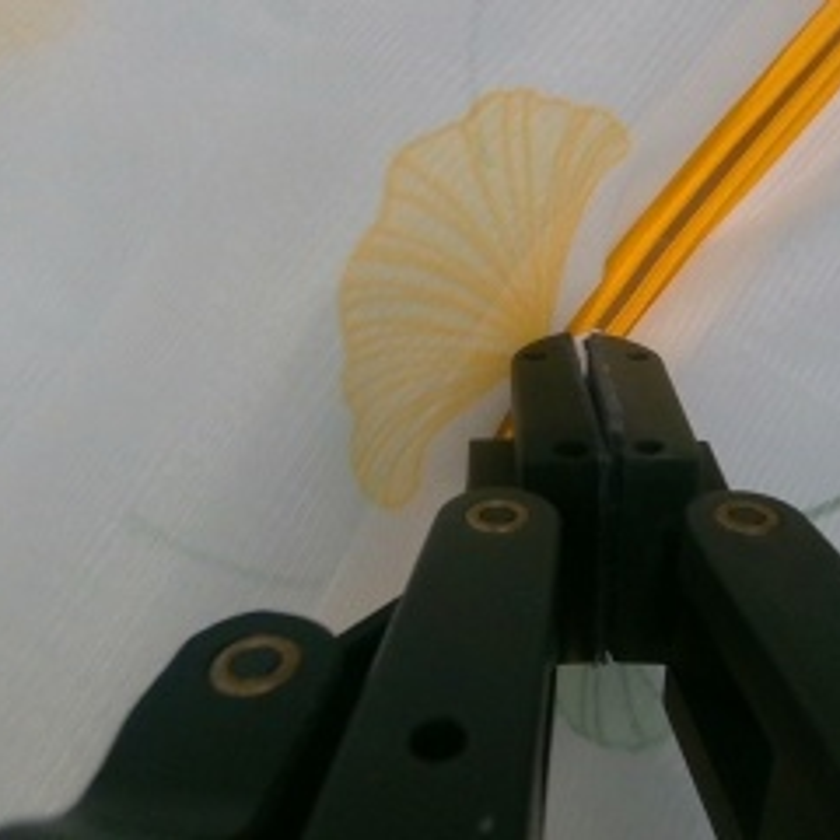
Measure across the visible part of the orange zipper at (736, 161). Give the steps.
Real span ≈ 1.0 cm
Opposite edges: (709, 138), (757, 179)
Span in pixels = √((757 − 709)² + (179 − 138)²) = 63 px
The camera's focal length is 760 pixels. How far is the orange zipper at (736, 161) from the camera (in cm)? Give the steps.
Distance = focal length × real span / span in pixels = 760 × 1.0 / 63 = 12.1 cm
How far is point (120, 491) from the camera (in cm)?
10.0
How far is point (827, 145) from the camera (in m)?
0.125
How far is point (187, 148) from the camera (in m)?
0.111
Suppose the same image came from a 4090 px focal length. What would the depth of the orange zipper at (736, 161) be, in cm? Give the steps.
Distance = focal length × real span / span in pixels = 4090 × 1.0 / 63 = 64.9 cm
